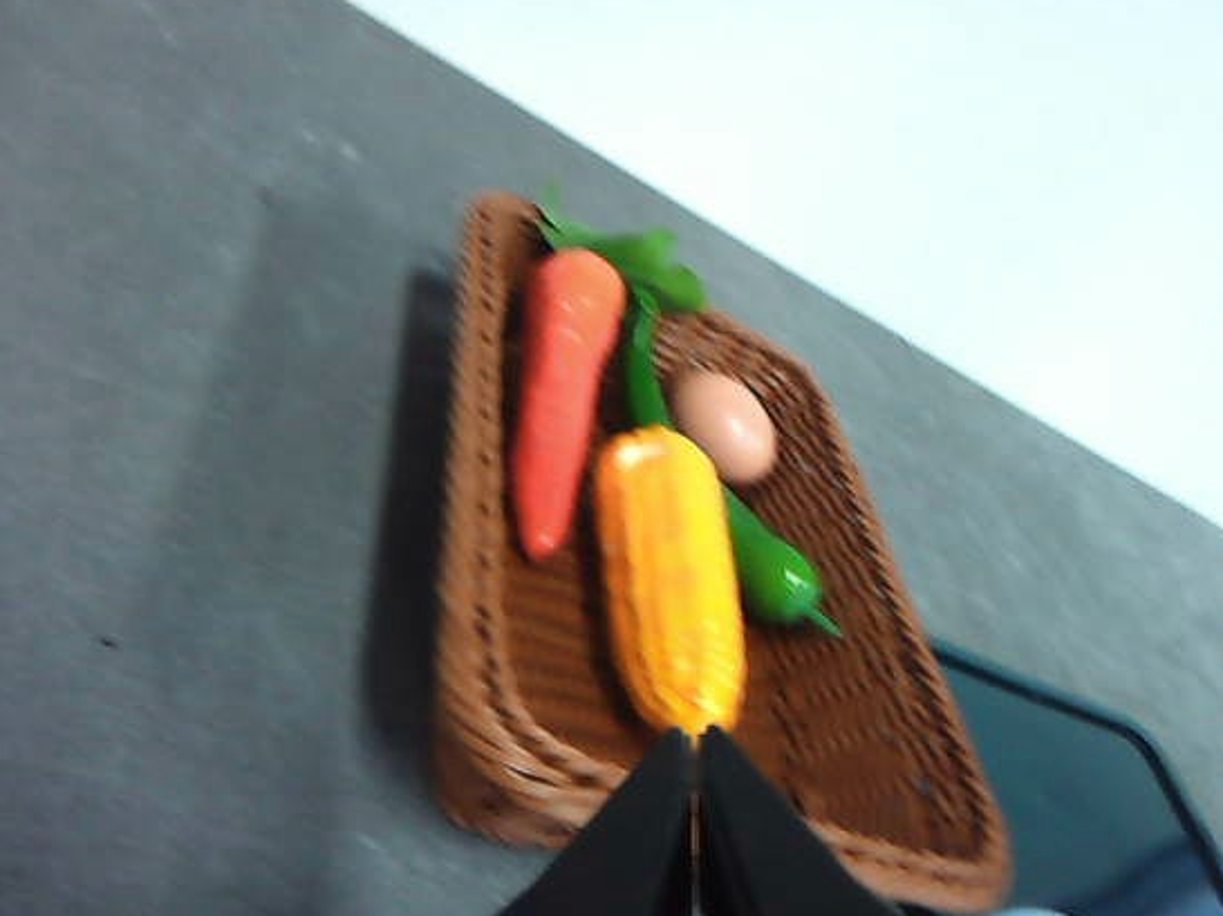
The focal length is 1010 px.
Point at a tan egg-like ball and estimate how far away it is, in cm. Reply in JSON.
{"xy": [731, 426], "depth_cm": 45.5}
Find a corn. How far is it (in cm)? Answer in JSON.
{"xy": [666, 576], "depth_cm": 33.5}
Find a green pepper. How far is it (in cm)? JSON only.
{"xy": [771, 576], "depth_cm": 39.9}
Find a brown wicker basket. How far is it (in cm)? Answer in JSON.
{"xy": [525, 760], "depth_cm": 22.9}
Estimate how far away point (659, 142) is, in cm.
74.5
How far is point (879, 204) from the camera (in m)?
0.808
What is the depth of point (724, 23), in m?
0.692
